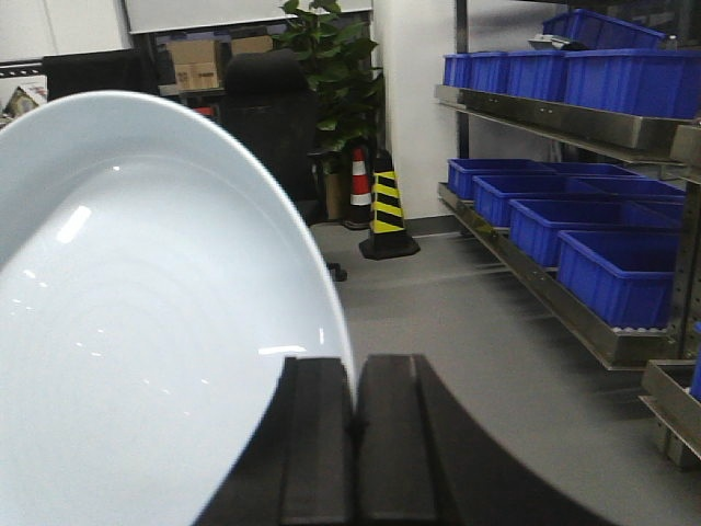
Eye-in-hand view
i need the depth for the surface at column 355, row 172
Depth: 139 inches.
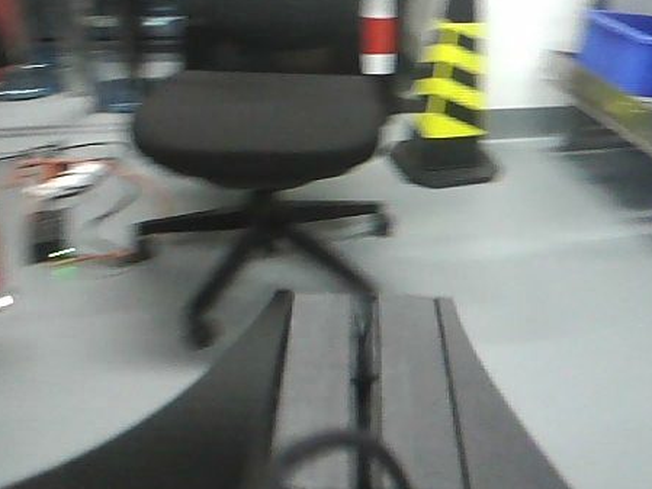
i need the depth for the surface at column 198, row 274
Depth: 66 inches.
